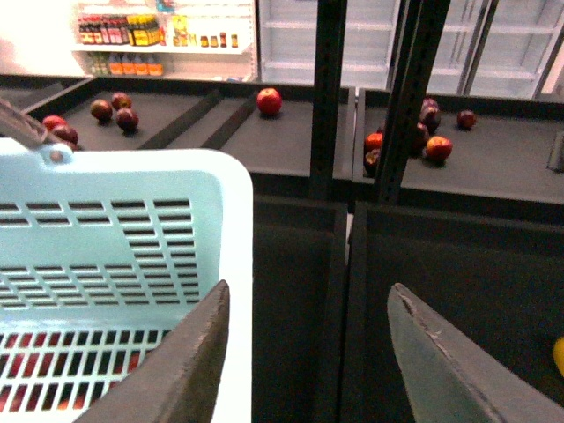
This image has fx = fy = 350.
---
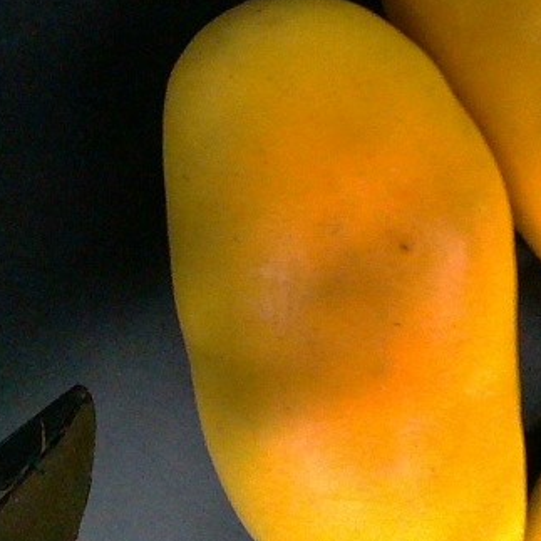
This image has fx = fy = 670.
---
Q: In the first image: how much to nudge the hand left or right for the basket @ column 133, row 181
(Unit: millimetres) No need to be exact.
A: left by 108
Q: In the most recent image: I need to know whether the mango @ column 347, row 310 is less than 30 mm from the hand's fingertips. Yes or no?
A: yes
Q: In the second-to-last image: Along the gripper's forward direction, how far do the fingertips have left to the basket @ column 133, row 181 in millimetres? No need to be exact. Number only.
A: 137
